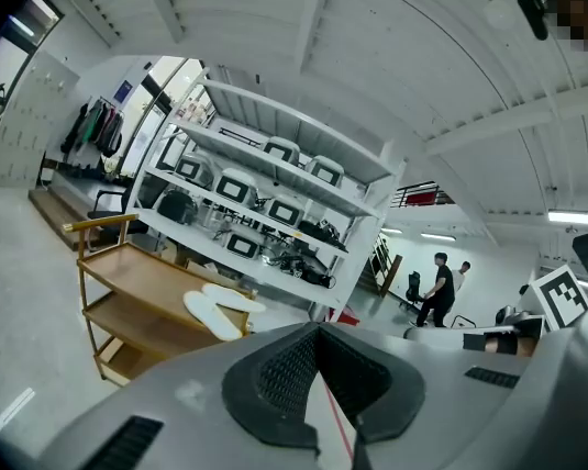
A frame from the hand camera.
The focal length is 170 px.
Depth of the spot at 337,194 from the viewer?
approx. 120 cm
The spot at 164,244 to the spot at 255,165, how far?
approx. 107 cm
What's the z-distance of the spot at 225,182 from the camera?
approx. 123 cm
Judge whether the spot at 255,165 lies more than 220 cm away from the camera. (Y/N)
N
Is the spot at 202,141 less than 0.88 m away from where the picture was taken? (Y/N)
N
